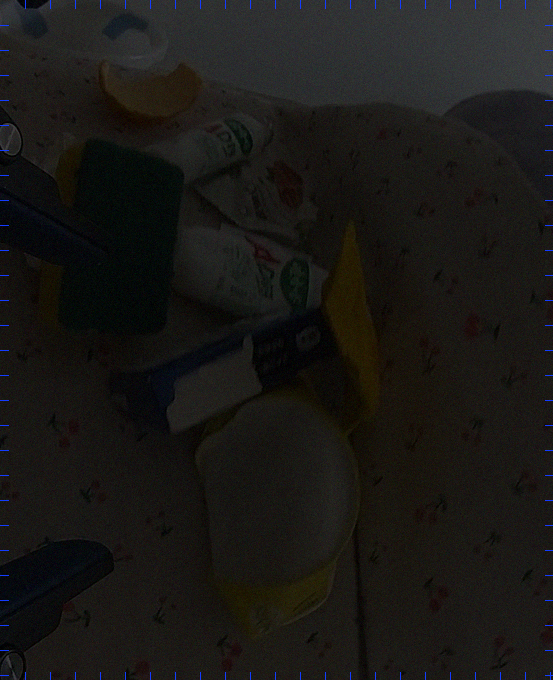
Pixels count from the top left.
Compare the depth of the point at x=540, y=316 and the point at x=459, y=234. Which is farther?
The point at x=459, y=234.
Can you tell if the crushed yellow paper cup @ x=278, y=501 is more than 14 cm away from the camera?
Yes.
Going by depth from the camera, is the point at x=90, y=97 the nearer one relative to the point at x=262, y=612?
No.
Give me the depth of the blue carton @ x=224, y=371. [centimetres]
18.4 cm.
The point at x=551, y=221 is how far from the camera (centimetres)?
21.1 cm.
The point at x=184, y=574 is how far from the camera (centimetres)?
19.4 cm.
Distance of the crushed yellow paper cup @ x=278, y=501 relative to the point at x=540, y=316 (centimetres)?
14.9 cm.
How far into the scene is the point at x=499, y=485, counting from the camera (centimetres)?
19.2 cm.
